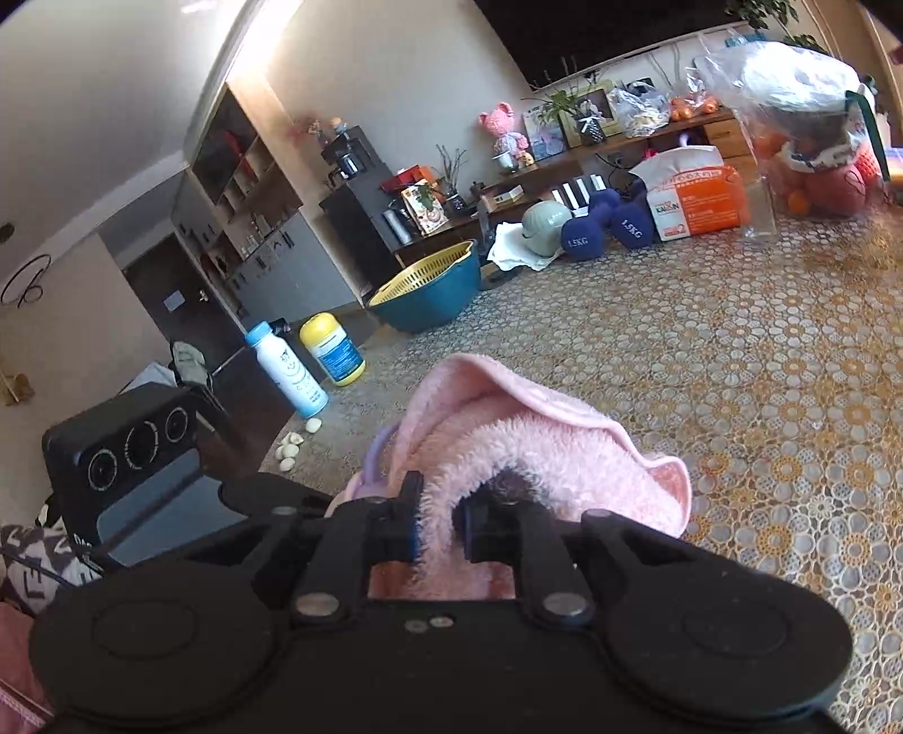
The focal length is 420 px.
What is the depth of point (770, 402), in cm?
20.8
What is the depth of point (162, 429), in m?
0.160
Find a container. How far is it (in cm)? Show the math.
Pixel: (280, 363)
Opposite edges: (272, 381), (299, 360)
Size in pixels = √((299 - 272)² + (381 - 360)²) = 34 px
True size ≈ 4.9 cm
Distance from the camera = focal length × true size / size in pixels = 420 × 4.9 / 34 = 60.5 cm
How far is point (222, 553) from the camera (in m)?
0.067
